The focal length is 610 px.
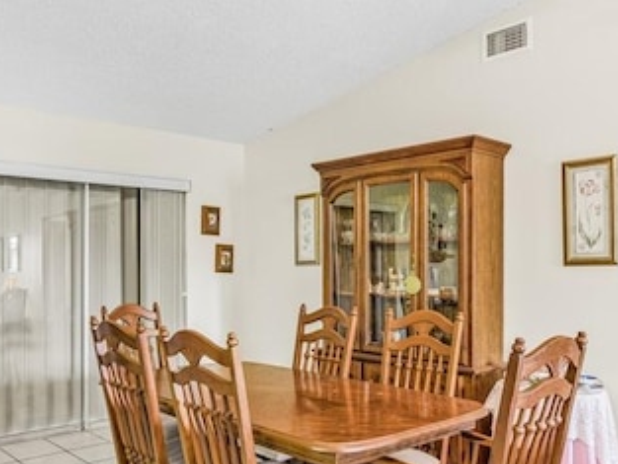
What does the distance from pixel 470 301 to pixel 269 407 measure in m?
1.69

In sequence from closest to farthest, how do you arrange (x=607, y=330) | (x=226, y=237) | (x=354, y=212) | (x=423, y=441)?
(x=423, y=441) < (x=607, y=330) < (x=354, y=212) < (x=226, y=237)

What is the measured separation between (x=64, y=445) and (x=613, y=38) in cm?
409

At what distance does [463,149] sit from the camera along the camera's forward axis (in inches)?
142

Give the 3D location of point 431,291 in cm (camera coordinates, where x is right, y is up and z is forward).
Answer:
(70, -36, 373)

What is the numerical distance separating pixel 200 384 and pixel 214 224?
11.3 ft

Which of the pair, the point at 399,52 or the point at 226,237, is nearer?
the point at 399,52

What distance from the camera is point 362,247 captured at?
4.01m

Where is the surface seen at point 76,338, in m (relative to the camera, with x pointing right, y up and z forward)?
(-1.76, -0.80, 4.40)

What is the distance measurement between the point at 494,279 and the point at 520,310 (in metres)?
0.24

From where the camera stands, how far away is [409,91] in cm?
432

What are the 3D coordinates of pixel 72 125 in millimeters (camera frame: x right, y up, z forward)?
(-1729, 774, 4372)

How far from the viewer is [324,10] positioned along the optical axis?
3.59 m

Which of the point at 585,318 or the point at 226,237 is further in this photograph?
the point at 226,237

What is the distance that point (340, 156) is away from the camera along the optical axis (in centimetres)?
468

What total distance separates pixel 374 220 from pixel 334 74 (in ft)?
3.53

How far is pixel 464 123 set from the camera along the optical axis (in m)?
4.03

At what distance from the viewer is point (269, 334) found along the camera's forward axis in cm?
503

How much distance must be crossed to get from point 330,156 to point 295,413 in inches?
114

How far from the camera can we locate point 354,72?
438 cm

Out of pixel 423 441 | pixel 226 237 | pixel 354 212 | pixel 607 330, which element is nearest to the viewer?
pixel 423 441

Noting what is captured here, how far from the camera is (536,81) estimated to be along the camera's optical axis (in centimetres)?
377
